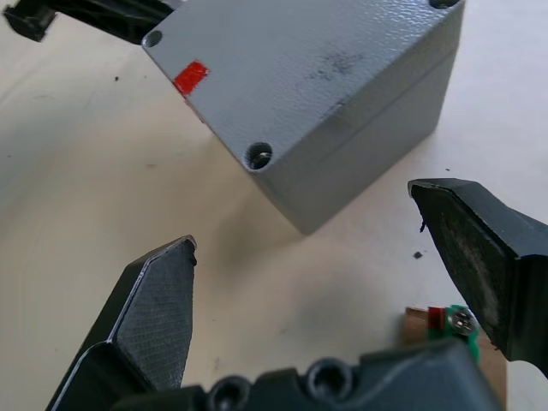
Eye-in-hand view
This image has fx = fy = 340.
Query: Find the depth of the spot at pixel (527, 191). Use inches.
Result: 5.2 in.
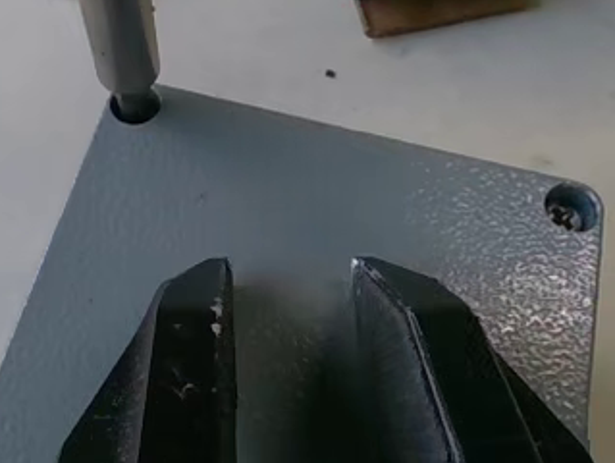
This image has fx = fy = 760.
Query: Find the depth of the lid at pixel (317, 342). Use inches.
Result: 3.9 in.
